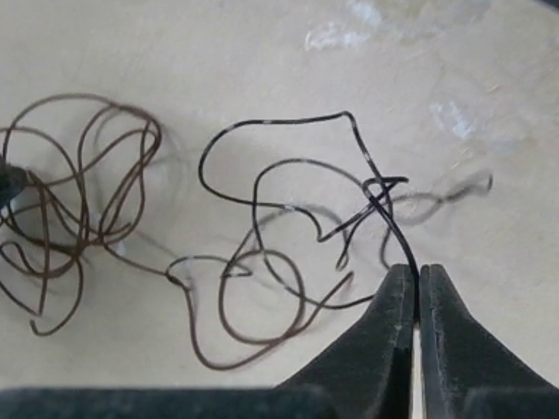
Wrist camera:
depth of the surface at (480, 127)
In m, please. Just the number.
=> 0.28
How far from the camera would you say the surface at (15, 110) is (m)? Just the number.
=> 0.39
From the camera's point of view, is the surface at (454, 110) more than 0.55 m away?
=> no
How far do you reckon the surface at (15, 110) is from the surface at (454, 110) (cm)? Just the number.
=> 24
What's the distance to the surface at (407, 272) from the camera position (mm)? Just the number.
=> 136
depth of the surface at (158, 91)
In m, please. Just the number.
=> 0.35
